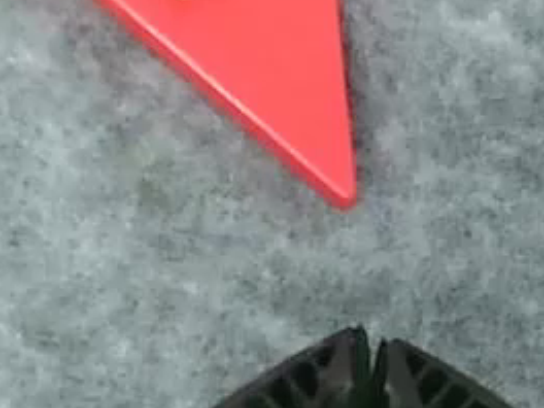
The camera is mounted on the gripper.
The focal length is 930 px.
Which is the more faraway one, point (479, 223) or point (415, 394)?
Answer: My answer is point (479, 223).
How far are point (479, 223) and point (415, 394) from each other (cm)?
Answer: Around 4 centimeters, point to point.
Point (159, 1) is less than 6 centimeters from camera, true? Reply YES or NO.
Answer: NO
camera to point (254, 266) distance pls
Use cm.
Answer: It's about 14 centimeters away.
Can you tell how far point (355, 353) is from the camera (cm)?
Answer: It's about 12 centimeters away.
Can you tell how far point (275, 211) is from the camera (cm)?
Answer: I'd estimate 14 centimeters.
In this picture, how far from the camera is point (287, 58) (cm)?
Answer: 14 centimeters or so.
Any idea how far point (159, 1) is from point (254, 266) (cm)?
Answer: About 4 centimeters, straight-line.
